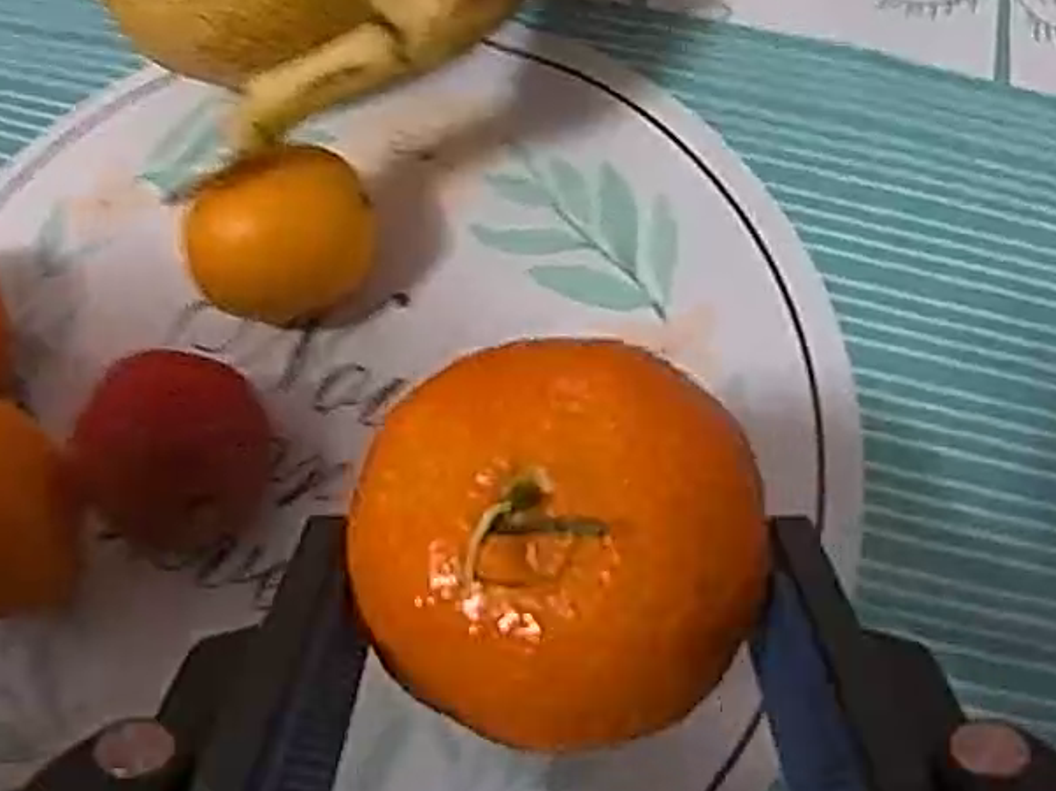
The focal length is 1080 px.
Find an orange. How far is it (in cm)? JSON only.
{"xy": [557, 515], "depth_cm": 9.6}
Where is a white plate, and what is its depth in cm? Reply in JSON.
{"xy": [549, 190], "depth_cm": 20.8}
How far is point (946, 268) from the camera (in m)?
0.191
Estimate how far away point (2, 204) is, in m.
0.222
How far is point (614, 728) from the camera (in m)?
0.096
